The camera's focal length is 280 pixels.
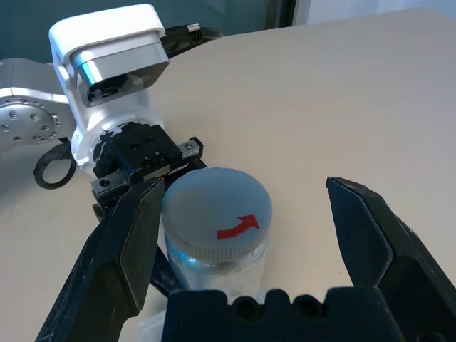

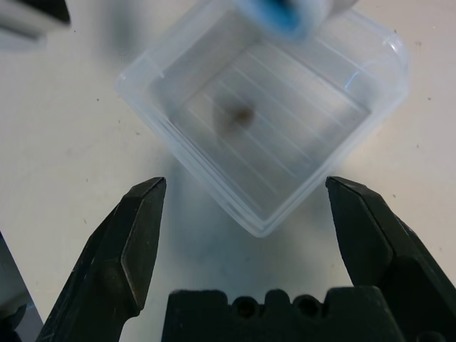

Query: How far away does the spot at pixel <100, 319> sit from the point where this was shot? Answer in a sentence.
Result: Along the camera's viewing axis, the spot at pixel <100, 319> is 3 in out.
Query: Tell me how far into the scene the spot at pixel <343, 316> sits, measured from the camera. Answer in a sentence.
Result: The spot at pixel <343, 316> appears at a camera distance of 2 in.
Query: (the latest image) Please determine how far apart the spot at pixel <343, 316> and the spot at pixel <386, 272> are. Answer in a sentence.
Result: The Euclidean distance from the spot at pixel <343, 316> to the spot at pixel <386, 272> measures 1 in.
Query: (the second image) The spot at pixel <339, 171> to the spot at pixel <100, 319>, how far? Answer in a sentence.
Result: The Euclidean distance from the spot at pixel <339, 171> to the spot at pixel <100, 319> measures 5 in.
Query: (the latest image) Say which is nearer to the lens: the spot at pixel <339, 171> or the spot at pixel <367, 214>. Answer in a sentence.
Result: Of the spot at pixel <339, 171> and the spot at pixel <367, 214>, the lower depth value goes to the spot at pixel <367, 214>.
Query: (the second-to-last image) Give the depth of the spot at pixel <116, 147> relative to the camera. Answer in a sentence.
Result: The spot at pixel <116, 147> has a depth from the camera of 7 in.
